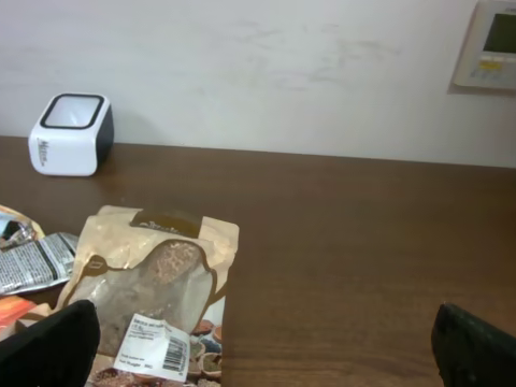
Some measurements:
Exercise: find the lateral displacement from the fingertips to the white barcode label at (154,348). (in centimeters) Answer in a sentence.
It comes to 7.6 cm to the left.
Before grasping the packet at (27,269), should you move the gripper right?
No.
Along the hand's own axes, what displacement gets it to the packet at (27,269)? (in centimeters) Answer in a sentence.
It's 19.9 cm to the left, 10.8 cm down and 16.3 cm forward.
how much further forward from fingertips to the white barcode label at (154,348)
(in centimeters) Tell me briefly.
10.0 cm or so.
